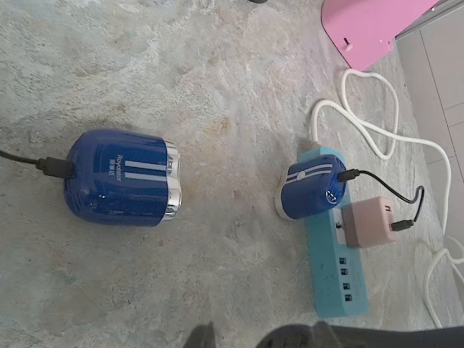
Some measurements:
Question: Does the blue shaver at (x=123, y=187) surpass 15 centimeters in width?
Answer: No

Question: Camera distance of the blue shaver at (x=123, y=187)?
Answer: About 22.4 centimeters

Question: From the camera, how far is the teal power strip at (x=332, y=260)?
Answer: About 37.0 centimeters

